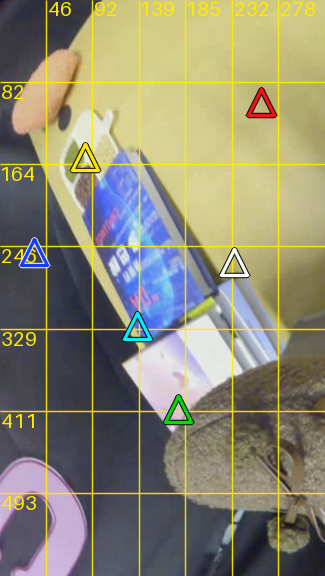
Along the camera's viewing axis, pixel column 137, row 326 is 51.6 cm out.
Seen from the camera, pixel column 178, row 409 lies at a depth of 48.2 cm.
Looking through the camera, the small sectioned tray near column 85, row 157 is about 55.1 cm away.
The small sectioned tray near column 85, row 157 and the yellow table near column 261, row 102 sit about 37.7 cm from each other.
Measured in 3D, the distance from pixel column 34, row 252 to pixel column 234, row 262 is 55.7 cm.
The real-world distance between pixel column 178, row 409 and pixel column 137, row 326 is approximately 15.4 cm.
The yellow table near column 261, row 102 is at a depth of 31.5 cm.
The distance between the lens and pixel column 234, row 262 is 42.0 cm.
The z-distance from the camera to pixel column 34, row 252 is 70.8 cm.
